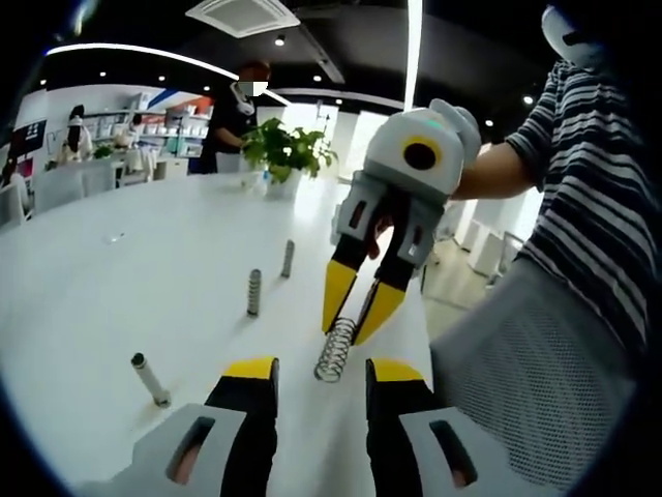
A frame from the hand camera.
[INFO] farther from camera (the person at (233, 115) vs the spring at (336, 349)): the person
